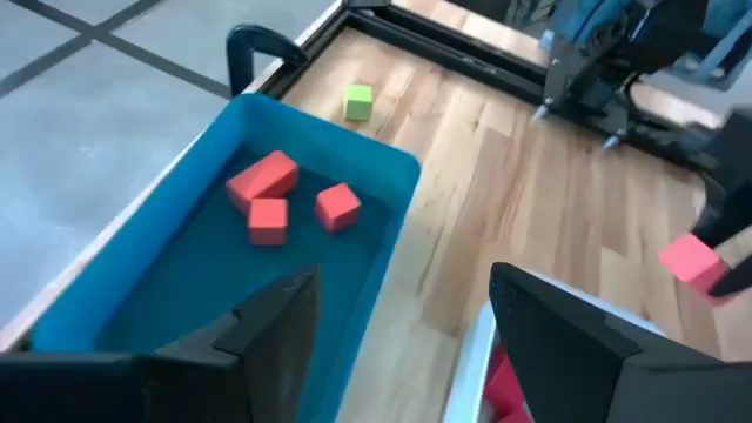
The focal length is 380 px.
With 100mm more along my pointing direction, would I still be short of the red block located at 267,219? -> yes
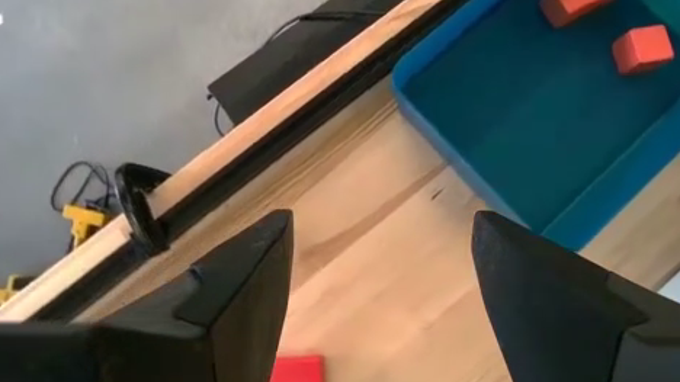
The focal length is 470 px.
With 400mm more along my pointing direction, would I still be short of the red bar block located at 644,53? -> no
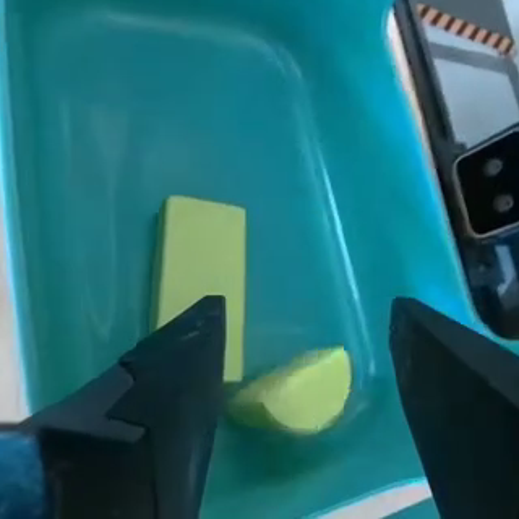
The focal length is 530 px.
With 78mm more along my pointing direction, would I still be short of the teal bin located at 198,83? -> yes
